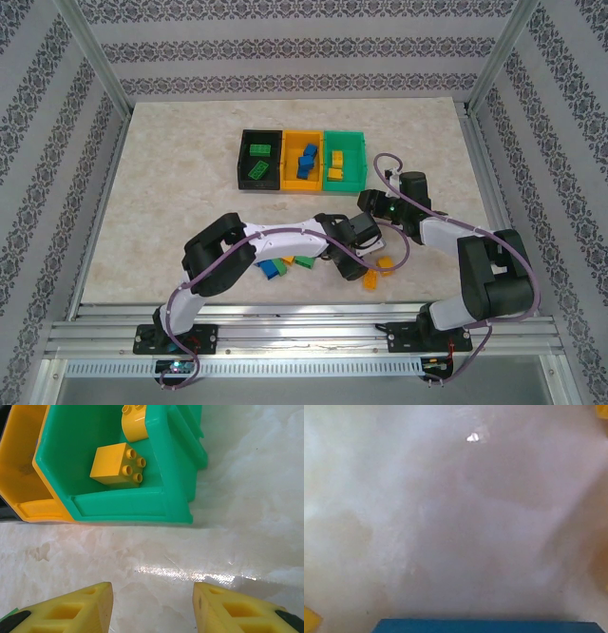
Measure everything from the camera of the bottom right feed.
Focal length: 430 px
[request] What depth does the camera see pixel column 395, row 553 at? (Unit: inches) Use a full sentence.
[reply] Seen from the camera, pixel column 395, row 553 lies at a depth of 4 in.
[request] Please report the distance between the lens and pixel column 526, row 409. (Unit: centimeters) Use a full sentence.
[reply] Pixel column 526, row 409 sits 9 cm from the camera.
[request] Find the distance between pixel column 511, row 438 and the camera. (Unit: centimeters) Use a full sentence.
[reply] The distance between the lens and pixel column 511, row 438 is 9 cm.
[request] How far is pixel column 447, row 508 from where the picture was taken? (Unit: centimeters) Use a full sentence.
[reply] In this image, the depth of pixel column 447, row 508 is roughly 10 cm.
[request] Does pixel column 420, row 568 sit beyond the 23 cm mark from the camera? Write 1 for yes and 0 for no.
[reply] 0
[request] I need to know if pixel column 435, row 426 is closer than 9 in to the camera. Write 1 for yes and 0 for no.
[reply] 1
